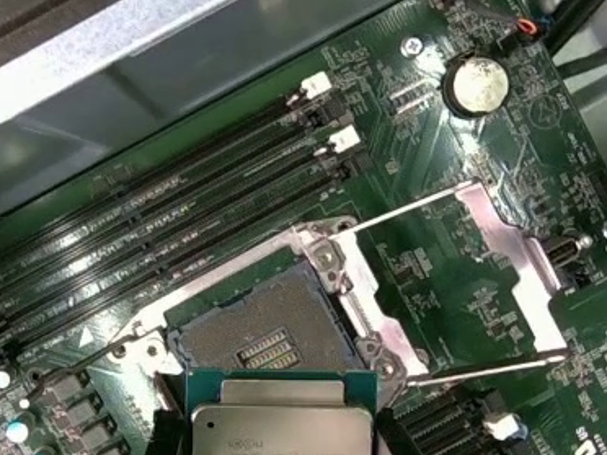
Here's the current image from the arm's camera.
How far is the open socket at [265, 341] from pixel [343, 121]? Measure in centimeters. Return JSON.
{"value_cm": 8.5}

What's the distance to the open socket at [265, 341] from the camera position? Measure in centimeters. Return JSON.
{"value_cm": 23.8}

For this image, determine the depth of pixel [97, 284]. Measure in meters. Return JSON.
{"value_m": 0.232}

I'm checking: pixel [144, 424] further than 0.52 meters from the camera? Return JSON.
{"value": false}

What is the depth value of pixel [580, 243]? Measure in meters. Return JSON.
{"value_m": 0.237}

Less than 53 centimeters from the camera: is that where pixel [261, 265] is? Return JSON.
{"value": true}

